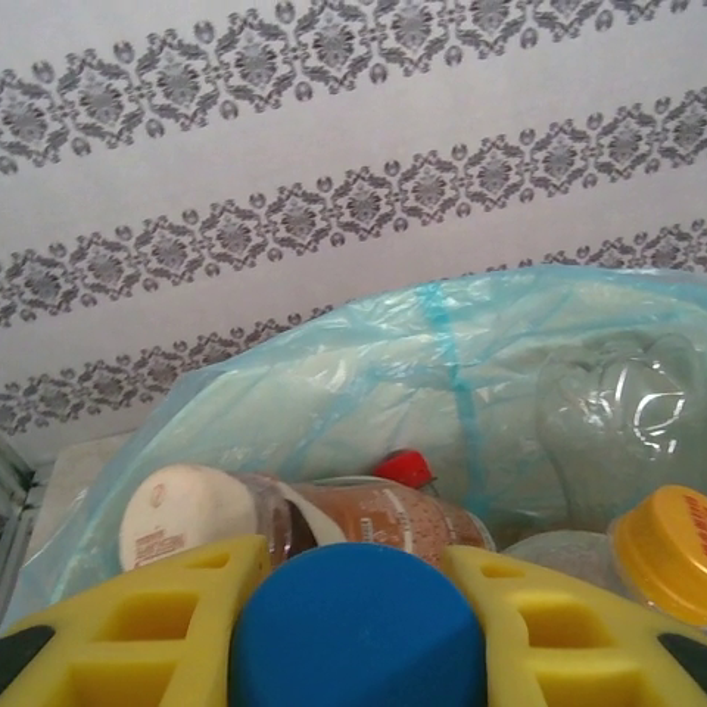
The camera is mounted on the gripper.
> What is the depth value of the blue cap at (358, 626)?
6.5 centimeters
